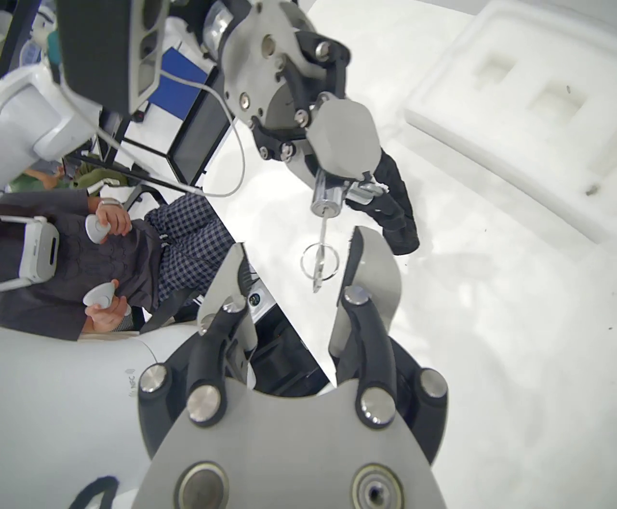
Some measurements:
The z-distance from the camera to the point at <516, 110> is 26 centimeters.
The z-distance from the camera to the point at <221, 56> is 15 centimeters.
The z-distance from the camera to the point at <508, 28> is 26 centimeters.
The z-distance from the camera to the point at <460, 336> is 30 centimeters.
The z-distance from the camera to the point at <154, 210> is 86 centimeters.
